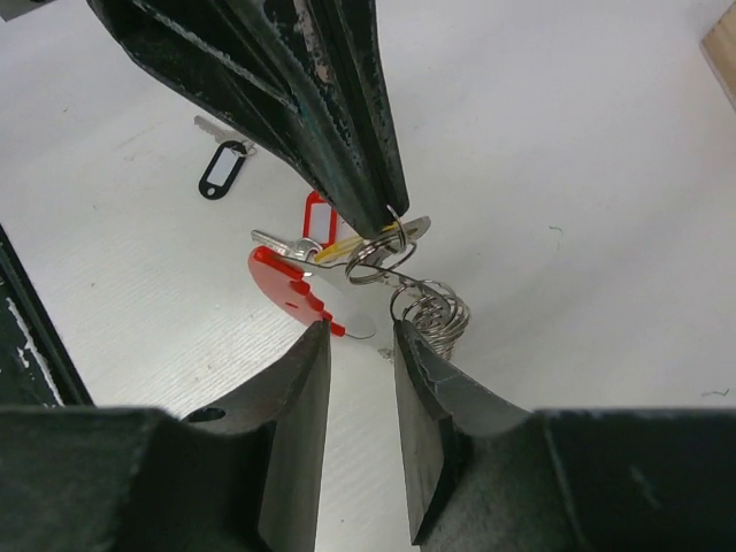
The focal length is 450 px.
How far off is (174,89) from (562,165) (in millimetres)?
282

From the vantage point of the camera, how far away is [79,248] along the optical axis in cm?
30.5

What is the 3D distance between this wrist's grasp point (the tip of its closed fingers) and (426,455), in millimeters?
79

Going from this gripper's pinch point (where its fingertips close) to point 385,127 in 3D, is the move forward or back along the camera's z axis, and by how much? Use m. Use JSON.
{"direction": "back", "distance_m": 0.054}

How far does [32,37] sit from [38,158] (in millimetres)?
119

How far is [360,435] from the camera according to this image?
26.3 centimetres

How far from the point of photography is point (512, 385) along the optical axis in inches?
10.66

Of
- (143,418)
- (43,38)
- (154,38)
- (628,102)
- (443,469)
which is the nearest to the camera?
(143,418)

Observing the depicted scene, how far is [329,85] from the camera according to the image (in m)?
0.083

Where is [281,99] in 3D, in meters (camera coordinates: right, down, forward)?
(-0.018, -0.037, 0.092)

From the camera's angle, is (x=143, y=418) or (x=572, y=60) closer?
(x=143, y=418)

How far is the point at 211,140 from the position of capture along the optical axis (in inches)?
13.01

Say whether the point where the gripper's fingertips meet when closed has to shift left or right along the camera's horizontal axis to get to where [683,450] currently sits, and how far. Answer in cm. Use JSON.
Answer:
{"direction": "right", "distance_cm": 2.5}

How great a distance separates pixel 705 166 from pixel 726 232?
0.171 feet

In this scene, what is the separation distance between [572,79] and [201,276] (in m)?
0.311

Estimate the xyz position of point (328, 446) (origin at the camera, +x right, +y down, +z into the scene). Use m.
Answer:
(-0.023, 0.099, 0.261)

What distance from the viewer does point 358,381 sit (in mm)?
273

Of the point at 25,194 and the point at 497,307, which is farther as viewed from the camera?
the point at 25,194

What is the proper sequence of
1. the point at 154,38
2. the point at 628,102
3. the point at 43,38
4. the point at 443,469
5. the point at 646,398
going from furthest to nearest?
the point at 43,38, the point at 628,102, the point at 646,398, the point at 154,38, the point at 443,469

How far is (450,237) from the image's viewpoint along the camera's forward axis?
30.2cm

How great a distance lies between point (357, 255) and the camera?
12.7 cm

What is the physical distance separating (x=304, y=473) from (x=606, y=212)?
29.5 cm

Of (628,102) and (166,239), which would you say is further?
(628,102)

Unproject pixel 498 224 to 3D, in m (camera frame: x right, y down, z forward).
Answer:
(0.089, -0.036, 0.305)

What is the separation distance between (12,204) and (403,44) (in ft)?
1.034

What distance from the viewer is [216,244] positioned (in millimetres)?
304

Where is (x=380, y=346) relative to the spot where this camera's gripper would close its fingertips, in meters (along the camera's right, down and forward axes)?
(0.009, 0.026, 0.129)
